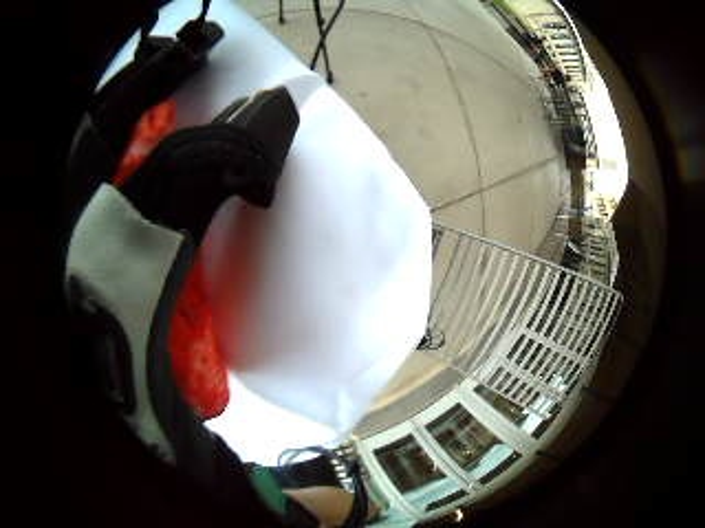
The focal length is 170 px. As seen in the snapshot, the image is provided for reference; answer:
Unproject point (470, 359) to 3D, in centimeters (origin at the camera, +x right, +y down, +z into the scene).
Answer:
(169.5, 160.3, 191.6)

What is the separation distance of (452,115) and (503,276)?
1611 mm

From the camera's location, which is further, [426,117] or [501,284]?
[501,284]

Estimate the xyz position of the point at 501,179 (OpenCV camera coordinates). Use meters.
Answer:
(1.318, -0.689, 1.131)

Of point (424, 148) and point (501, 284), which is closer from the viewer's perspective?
point (424, 148)

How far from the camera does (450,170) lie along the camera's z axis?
92.0 centimetres

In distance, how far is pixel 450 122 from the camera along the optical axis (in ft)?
2.67

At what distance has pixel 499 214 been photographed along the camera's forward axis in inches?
48.93

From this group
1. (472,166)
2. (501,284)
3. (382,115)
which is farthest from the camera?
(501,284)

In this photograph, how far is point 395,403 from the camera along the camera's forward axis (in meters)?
1.33

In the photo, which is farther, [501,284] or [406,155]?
[501,284]

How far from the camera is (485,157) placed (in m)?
1.00

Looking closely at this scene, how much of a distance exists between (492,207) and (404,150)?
3.352ft

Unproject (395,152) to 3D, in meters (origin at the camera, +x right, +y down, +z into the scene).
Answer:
(0.196, -0.530, 0.775)

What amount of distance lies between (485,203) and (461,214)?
35.1 cm

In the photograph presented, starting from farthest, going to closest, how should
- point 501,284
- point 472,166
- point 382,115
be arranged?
point 501,284
point 472,166
point 382,115

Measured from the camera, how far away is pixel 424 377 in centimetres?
144.3

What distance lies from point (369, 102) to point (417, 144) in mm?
349

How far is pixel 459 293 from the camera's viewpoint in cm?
98.6

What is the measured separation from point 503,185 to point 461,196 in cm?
71.3

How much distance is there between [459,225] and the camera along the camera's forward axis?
3.546ft

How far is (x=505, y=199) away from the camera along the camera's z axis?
4.028 feet

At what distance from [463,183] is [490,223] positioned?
1.779 feet
